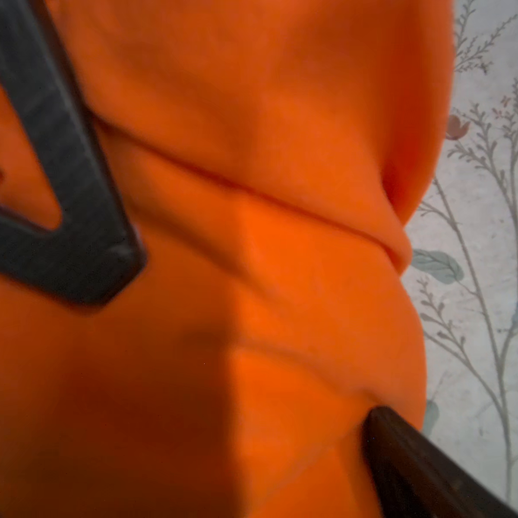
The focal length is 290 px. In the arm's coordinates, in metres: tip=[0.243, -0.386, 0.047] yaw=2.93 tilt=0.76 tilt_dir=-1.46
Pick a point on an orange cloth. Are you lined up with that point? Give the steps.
Orange cloth: at (301, 206)
Where the gripper would land if lowered vertically: (248, 398)
Offset right in the image ≈ 0.029 m
Offset up in the image ≈ 0.050 m
Image right, in the arm's axes = (cos(yaw), sin(yaw)) = (cos(2.93), sin(2.93)) = (-0.978, 0.210)
Image up, in the arm's axes = (-sin(yaw), cos(yaw)) = (-0.210, -0.978)
Move = offset right × image right + offset up × image up = 0.029 × (-0.978, 0.210) + 0.050 × (-0.210, -0.978) = (-0.039, -0.043) m
New position = tip + move = (0.243, -0.386) + (-0.039, -0.043) = (0.204, -0.429) m
Distance to move = √((-0.039)² + (-0.043)²) = 0.058 m
Lined up (within 0.02 m)? 0.058 ≥ 0.02, so no
